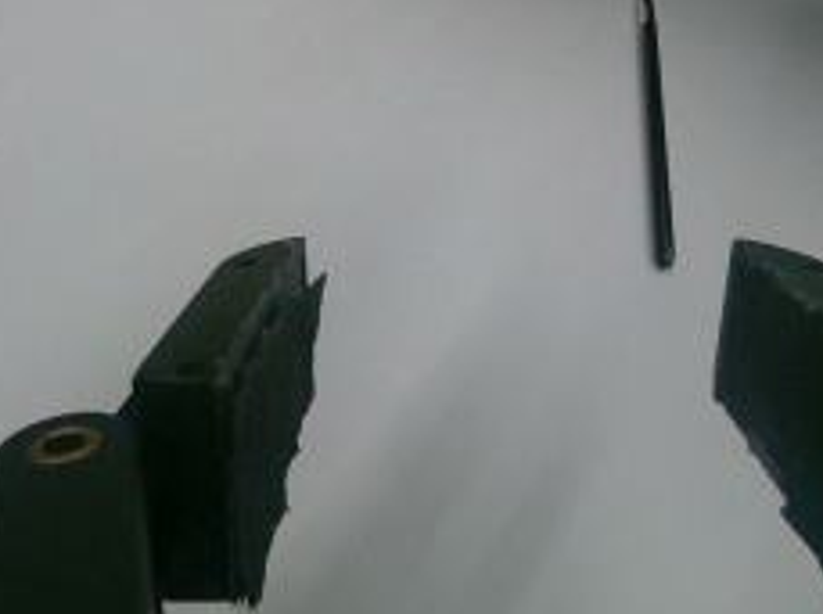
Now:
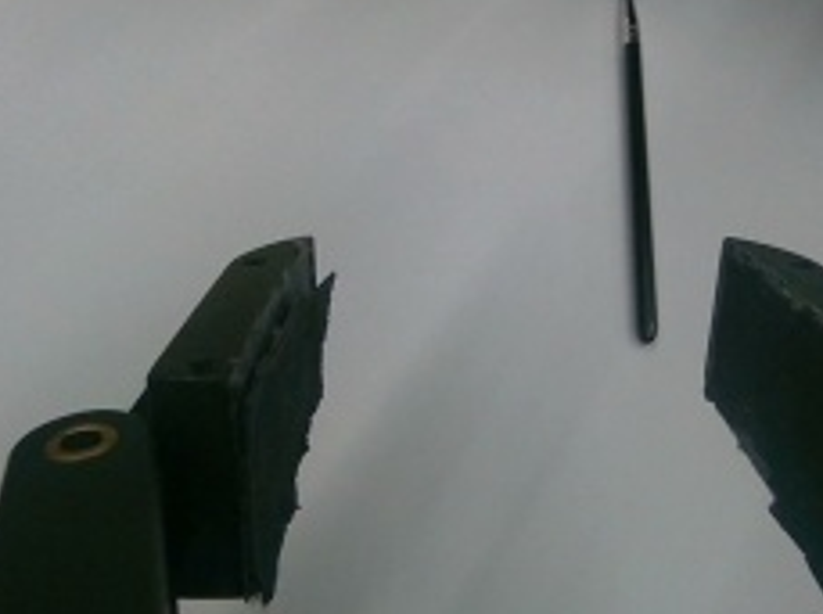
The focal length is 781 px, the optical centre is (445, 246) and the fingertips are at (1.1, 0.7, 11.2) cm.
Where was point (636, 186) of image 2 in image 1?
[654, 146]
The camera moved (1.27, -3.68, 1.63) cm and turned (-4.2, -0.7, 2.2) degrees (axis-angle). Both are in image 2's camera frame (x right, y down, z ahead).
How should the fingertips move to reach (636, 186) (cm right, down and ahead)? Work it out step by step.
Match in image 1: (654, 146)
Lens distortion: small
Without the rotation = (654, 146) rotated by (4.2, 0.7, -2.2) degrees = (662, 78)
Parallax in y = 78 - 186 = -108 px
Pixels from centre = 78 - 246 = -168 px
Depth = (focal length * move down - pixels from centre * move ahead) / parallax = (781 * (-3.68) - (-168) * 1.63) / (-108) = (-2874.08 - (-273.84)) / (-108) = -2600.24 / (-108) = 24.1 cm
Right of the camera = (x - centre x) * depth / focal length = (636 - 445) * 24.1 / 781 = 5.9 cm
Down from the camera = (y - centre y) * depth / focal length = (186 - 246) * 24.1 / 781 = -1.9 cm
Offset = (right, down, depth) - fingertips = (5.9, -1.9, 24.1) - (1.1, 0.7, 11.2) = (4.8, -2.6, 12.9) cm
Would closing now pinch that exact spot? no
